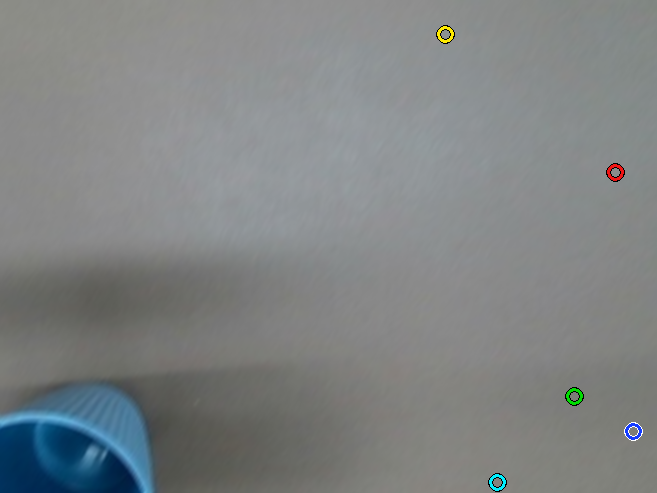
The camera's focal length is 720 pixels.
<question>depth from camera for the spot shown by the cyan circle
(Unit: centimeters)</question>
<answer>37.2</answer>
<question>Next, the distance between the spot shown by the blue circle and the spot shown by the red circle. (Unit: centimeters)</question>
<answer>13.2</answer>
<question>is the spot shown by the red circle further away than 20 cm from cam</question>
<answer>yes</answer>
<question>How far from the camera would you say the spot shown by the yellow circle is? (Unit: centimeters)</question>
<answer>35.8</answer>
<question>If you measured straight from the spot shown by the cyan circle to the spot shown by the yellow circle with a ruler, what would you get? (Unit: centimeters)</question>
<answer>22.4</answer>
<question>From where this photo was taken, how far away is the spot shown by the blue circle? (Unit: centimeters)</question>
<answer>38.2</answer>
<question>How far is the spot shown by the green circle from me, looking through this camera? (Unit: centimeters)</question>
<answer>37.7</answer>
